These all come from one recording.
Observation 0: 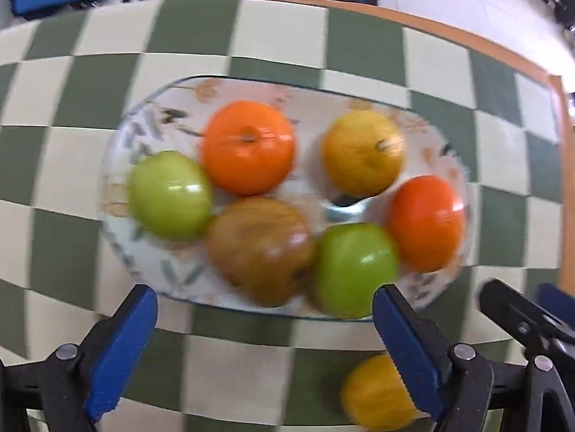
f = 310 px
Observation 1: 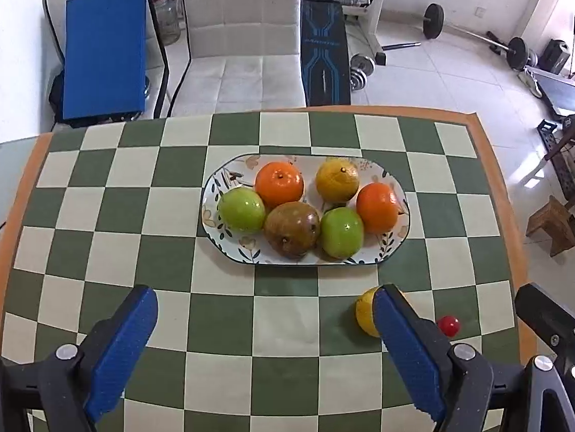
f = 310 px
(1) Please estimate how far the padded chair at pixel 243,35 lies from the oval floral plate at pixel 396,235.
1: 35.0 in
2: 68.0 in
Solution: 1
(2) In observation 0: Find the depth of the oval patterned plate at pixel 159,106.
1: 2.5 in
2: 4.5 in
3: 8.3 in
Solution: 3
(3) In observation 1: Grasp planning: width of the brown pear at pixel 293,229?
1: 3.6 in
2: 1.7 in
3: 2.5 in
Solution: 3
